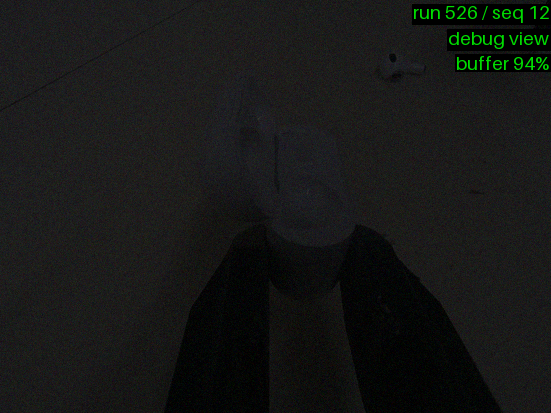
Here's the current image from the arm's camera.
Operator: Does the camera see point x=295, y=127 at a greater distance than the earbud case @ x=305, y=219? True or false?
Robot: true
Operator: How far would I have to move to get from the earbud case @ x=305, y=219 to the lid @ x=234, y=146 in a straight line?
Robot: 24 mm
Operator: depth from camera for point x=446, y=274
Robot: 134 mm
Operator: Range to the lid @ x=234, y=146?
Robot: 70 mm
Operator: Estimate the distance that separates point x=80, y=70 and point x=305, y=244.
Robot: 210 mm
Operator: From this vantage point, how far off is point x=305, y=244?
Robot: 75 mm
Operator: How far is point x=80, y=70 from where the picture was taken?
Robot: 210 mm
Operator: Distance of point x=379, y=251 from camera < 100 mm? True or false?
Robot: true
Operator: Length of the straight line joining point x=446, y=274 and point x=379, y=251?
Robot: 76 mm
